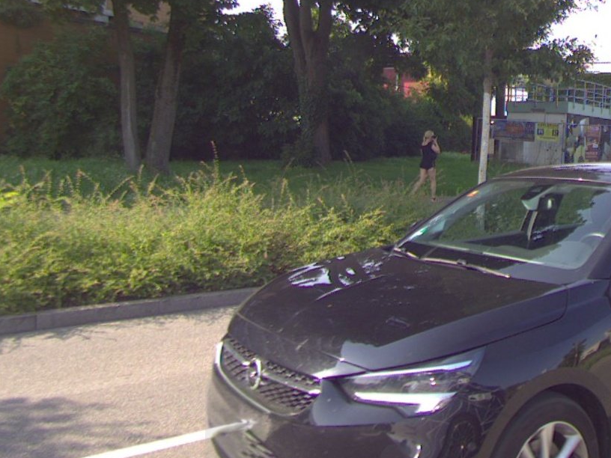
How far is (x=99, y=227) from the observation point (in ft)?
25.0

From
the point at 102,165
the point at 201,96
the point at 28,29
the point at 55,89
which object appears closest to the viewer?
the point at 102,165

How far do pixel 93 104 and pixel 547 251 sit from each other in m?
21.4

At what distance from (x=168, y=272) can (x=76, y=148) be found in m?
18.6

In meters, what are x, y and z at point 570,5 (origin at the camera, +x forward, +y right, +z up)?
(10.32, 3.91, 3.17)

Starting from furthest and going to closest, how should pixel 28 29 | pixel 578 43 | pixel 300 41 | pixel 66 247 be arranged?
pixel 28 29, pixel 300 41, pixel 578 43, pixel 66 247

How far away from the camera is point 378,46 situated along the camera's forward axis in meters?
16.6

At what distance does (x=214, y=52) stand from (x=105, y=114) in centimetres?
396

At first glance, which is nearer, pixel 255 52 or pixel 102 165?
pixel 102 165

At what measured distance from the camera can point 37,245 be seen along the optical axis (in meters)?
7.39

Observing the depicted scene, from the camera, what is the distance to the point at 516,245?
14.8ft

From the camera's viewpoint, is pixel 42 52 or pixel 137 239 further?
pixel 42 52

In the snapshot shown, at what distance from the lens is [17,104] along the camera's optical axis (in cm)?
2443

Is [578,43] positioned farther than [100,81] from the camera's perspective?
No

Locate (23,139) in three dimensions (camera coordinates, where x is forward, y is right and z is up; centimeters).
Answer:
(2460, -841, 270)

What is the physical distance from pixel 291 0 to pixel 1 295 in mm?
17041

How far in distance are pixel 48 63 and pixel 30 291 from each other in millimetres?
19429

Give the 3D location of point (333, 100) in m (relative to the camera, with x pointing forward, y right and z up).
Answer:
(25.60, 1.00, 4.25)

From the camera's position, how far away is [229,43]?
2549 centimetres

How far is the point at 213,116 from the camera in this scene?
2687 centimetres

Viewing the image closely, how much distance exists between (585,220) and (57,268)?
4572 millimetres

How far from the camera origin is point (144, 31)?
93.6ft

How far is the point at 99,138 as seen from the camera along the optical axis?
2424 centimetres
